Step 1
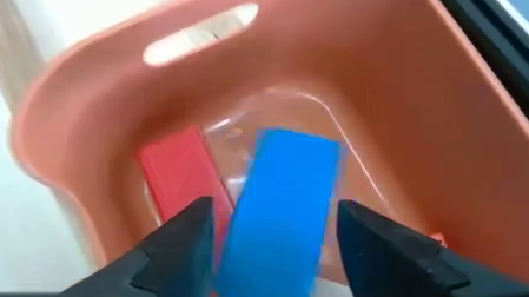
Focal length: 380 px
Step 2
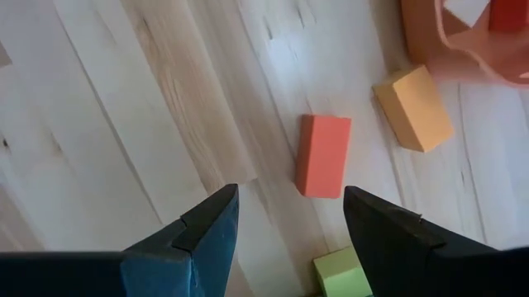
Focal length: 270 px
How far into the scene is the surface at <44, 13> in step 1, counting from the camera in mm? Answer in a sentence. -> The z-distance from the camera to the surface at <44, 13> in step 1 is 208 mm.
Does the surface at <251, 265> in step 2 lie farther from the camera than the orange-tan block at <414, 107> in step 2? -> Yes.
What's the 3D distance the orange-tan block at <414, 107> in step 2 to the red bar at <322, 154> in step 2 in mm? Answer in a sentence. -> Taking depth into account, the orange-tan block at <414, 107> in step 2 and the red bar at <322, 154> in step 2 are 77 mm apart.
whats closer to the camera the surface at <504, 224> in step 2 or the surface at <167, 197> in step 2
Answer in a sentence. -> Between the surface at <504, 224> in step 2 and the surface at <167, 197> in step 2, the one that comes first in depth is the surface at <167, 197> in step 2.
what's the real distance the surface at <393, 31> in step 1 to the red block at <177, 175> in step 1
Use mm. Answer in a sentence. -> The straight-line distance between the surface at <393, 31> in step 1 and the red block at <177, 175> in step 1 is 106 mm.
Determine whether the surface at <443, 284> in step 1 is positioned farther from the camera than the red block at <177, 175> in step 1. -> No.
